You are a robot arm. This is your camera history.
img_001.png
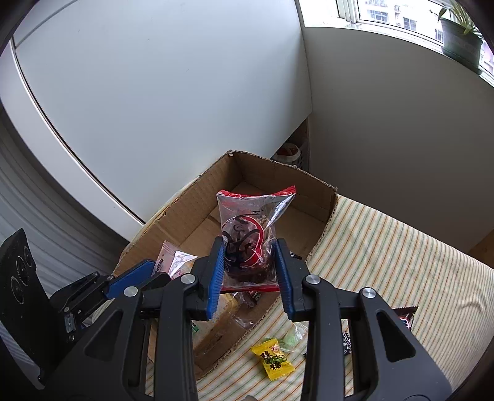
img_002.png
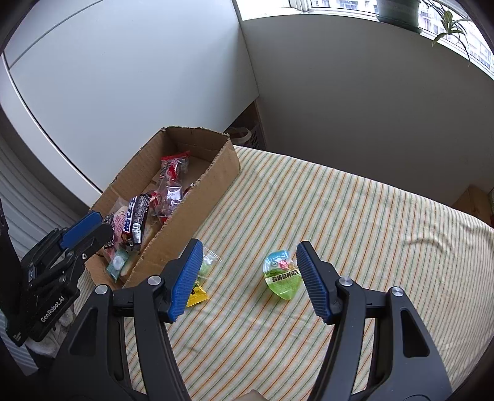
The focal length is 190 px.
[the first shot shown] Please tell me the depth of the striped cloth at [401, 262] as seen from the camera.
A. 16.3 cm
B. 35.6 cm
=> A. 16.3 cm
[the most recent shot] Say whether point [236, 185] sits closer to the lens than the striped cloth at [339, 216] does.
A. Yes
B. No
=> B. No
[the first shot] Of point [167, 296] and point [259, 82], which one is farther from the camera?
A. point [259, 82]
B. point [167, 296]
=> A. point [259, 82]
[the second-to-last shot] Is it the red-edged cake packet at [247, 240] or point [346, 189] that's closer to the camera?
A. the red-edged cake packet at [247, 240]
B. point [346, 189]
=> A. the red-edged cake packet at [247, 240]
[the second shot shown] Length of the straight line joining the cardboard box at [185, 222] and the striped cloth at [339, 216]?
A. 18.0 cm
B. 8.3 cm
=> A. 18.0 cm
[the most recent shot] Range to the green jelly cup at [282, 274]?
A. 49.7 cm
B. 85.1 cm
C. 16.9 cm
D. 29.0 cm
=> C. 16.9 cm
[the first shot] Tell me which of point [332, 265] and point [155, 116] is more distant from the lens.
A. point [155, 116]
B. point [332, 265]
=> A. point [155, 116]
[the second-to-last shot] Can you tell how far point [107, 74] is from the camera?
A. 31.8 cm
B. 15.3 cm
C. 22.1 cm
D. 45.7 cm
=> B. 15.3 cm
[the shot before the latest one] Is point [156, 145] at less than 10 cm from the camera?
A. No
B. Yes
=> A. No
